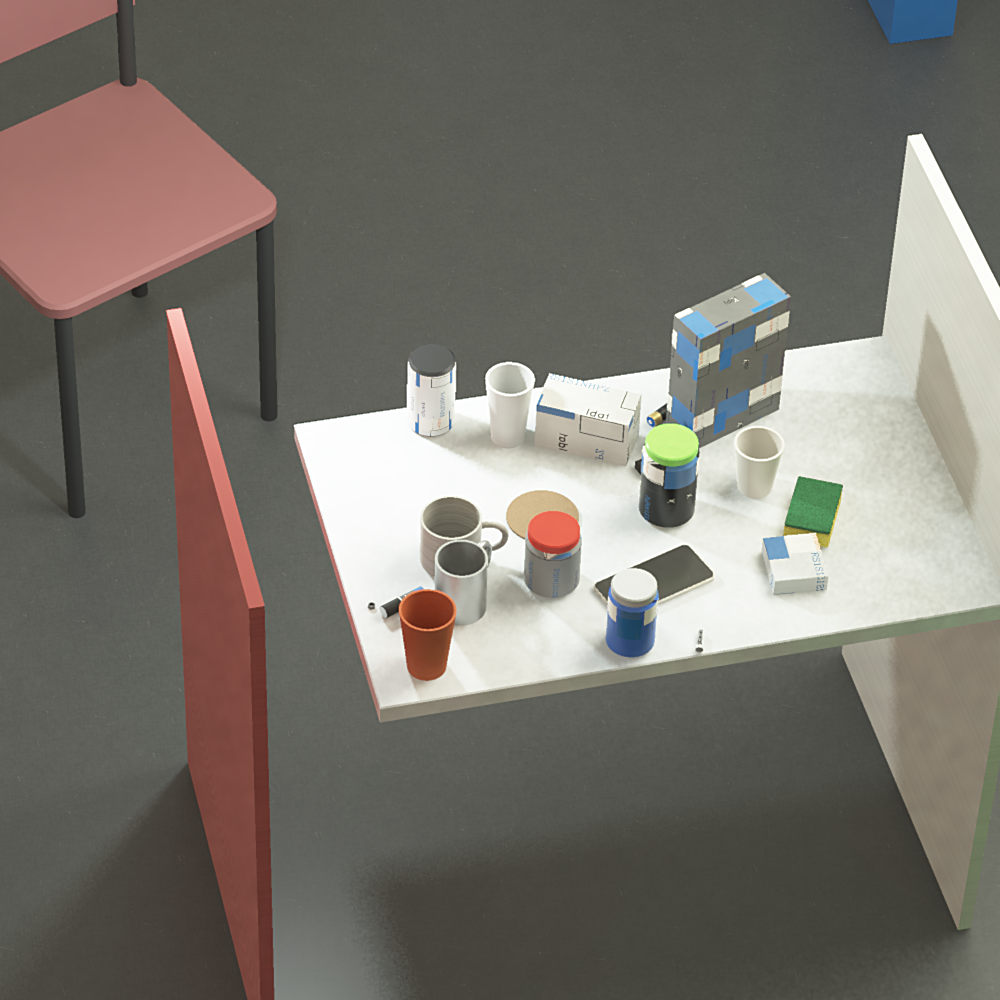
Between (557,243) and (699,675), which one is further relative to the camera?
(557,243)

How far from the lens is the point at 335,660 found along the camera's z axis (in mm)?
6049

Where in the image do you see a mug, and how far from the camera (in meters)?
[464, 577], 5.104 meters

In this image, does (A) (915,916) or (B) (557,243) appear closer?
(A) (915,916)

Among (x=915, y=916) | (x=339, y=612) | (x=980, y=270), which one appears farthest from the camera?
(x=339, y=612)

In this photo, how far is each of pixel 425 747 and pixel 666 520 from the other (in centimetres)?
80.1

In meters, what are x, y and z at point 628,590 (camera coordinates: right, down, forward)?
(0.168, 0.118, 5.067)

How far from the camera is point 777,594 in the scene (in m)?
5.223

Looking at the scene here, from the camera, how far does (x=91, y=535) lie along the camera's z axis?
622.8 centimetres

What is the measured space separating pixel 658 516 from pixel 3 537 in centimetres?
137.5

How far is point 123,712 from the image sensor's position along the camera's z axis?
19.556 ft

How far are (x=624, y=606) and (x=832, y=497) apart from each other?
0.407 meters

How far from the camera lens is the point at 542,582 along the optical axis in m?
5.184

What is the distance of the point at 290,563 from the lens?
20.326ft

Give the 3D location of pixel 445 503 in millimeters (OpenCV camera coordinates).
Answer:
(-73, 5, 5238)

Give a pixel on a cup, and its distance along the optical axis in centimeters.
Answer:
(427, 632), 501.6 centimeters

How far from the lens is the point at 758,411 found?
5452 mm

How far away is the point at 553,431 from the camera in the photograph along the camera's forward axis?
5.386 m

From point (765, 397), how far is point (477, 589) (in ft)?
1.874
